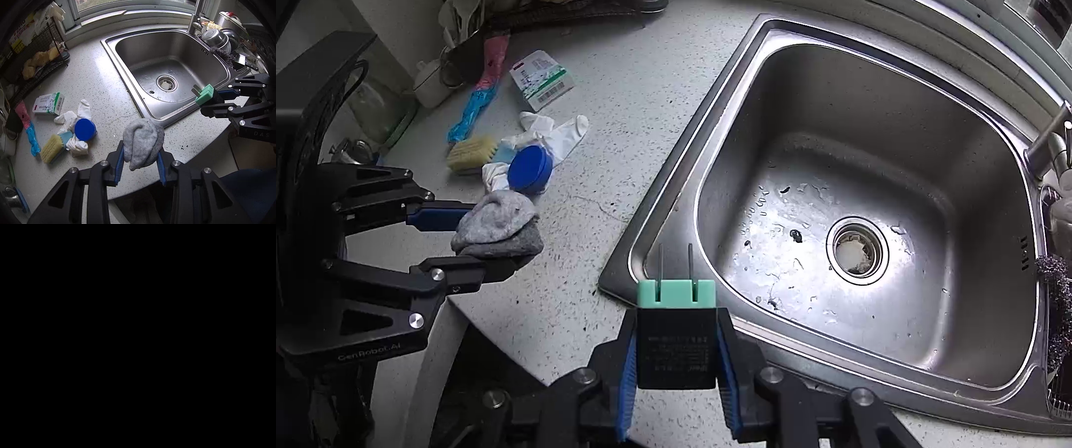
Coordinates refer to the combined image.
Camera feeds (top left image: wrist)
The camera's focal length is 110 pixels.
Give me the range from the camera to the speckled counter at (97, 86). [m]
about 0.238 m

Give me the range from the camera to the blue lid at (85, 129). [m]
about 0.186 m

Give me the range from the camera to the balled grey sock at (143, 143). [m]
about 0.094 m

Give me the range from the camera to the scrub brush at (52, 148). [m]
about 0.164 m

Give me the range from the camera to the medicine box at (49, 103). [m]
about 0.211 m

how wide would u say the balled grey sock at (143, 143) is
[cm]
about 4.0 cm

